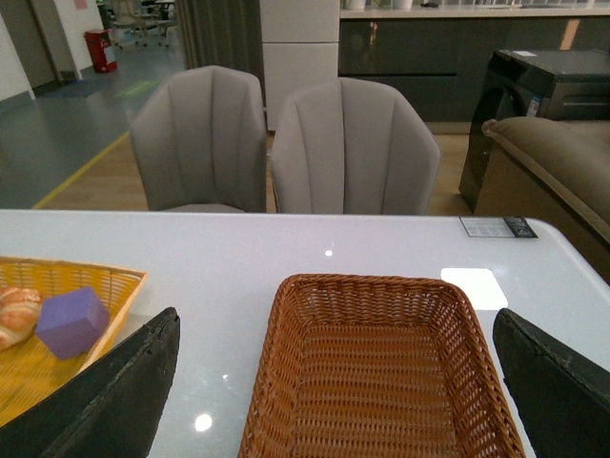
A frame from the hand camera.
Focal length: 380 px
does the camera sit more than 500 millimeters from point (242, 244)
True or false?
true
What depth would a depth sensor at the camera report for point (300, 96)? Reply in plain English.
I'd estimate 1024 millimeters.
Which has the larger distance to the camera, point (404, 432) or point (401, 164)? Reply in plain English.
Point (401, 164) is more distant.
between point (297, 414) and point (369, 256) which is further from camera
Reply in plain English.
Point (369, 256) is farther.
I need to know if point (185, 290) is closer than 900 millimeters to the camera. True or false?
true
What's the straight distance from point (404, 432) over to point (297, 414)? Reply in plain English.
The distance is about 116 millimeters.
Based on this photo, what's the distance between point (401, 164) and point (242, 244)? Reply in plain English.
Estimated: 558 millimeters.
